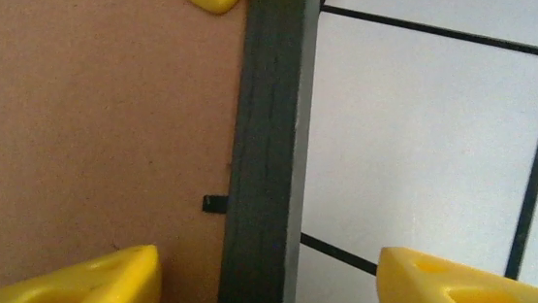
The straight-line distance between the gripper tips and the black frame bar near 269,134 is 3.3 centimeters.
